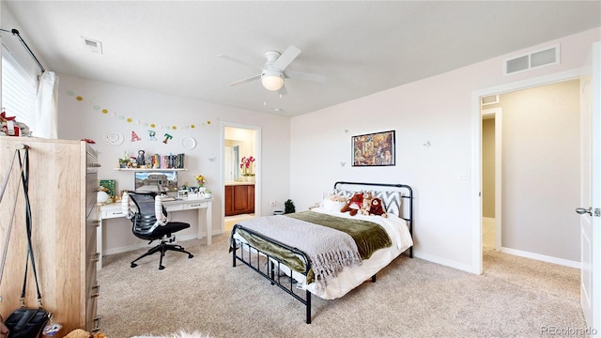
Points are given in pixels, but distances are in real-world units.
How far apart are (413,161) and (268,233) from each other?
239 centimetres

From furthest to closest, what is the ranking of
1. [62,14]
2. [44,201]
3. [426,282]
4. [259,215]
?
1. [259,215]
2. [426,282]
3. [62,14]
4. [44,201]

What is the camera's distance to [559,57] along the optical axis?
2311mm

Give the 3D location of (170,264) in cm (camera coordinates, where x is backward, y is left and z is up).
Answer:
(-306, 173, -127)

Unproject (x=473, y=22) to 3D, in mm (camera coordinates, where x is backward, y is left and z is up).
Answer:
(-2023, -1519, 1288)

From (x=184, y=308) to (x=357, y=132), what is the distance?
3.54 m

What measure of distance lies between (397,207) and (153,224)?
3.37 m

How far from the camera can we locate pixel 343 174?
4.44 metres

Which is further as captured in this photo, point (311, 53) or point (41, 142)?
point (311, 53)

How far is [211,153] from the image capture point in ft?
14.5

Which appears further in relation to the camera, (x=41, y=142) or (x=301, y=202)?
(x=301, y=202)

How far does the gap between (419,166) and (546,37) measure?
1815 mm

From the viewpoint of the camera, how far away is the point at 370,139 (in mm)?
3988

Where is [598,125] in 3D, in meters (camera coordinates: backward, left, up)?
(-1.50, -1.94, 0.28)

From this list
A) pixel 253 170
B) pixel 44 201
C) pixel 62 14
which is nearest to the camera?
pixel 44 201

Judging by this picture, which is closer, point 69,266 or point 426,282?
point 69,266

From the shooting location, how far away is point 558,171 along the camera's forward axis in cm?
314

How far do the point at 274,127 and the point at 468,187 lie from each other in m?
3.85

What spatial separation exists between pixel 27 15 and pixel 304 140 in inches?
164

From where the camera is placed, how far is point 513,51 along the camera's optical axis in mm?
2535

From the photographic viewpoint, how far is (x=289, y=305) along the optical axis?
2186mm

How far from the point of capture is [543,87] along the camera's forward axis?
3268 millimetres

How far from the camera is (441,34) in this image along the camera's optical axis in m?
2.21
